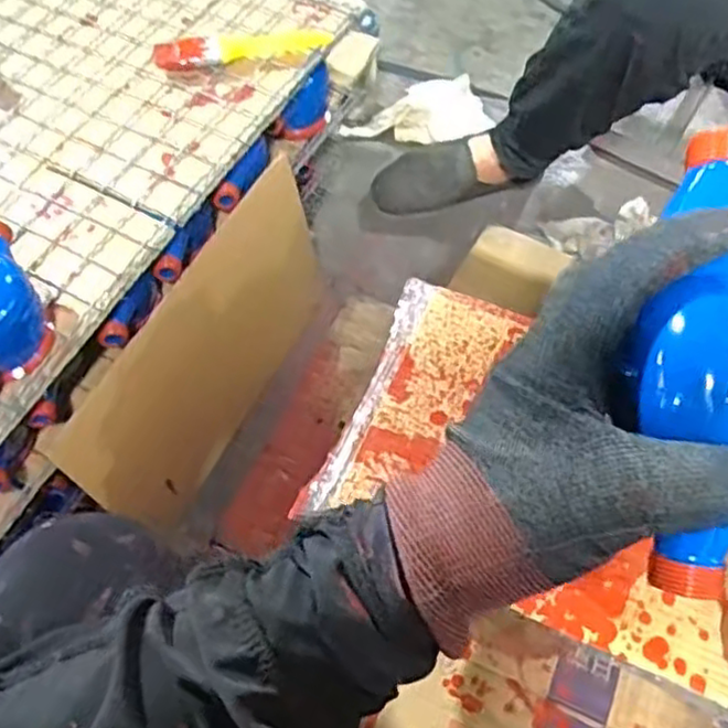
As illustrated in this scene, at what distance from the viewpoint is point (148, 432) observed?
2.323 ft

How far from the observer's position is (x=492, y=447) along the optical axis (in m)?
0.23

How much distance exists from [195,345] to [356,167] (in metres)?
0.46

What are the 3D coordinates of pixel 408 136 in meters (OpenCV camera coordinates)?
(0.068, -0.345, 1.105)

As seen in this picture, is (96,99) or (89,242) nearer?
(89,242)

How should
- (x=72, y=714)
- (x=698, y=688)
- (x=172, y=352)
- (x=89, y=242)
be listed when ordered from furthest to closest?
(x=172, y=352), (x=89, y=242), (x=698, y=688), (x=72, y=714)

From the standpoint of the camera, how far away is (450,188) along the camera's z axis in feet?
3.31

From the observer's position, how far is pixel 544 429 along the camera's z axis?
229mm

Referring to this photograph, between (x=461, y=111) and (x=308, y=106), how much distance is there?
16.03 inches

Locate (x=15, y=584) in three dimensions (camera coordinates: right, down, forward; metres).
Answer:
(-0.149, 0.094, 0.313)

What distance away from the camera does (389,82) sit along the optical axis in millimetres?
1164

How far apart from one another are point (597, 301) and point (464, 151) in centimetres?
82.0

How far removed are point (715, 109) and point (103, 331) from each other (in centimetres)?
102.7

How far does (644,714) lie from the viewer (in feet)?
2.33

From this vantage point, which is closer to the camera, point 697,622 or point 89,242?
point 697,622

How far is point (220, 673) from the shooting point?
224 mm

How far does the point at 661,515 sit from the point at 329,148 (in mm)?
937

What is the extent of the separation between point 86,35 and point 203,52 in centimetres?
14.7

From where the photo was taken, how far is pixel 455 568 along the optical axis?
22.6 cm

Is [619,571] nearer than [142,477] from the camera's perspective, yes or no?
Yes

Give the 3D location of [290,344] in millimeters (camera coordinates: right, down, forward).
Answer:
(-91, -24, 902)

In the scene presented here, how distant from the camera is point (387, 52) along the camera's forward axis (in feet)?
3.88

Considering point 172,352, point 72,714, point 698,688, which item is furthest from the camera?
point 172,352
